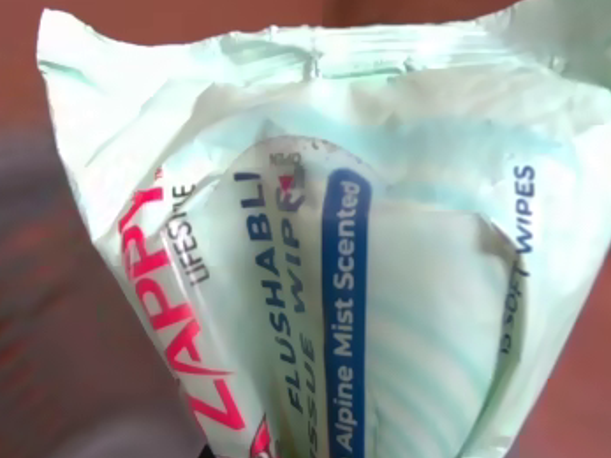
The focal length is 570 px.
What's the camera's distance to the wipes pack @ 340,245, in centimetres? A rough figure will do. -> The distance between the lens and the wipes pack @ 340,245 is 7 cm.
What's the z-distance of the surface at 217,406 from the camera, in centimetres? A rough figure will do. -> Relative to the camera, the surface at 217,406 sits at a depth of 7 cm.
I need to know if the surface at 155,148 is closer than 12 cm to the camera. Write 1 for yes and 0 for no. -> 1
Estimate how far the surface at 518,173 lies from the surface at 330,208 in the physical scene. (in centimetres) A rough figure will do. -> From the surface at 330,208 to the surface at 518,173 it is 3 cm.
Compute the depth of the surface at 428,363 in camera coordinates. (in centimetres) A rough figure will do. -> The estimated depth of the surface at 428,363 from the camera is 7 cm.
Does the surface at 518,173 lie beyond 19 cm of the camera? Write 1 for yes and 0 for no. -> 0
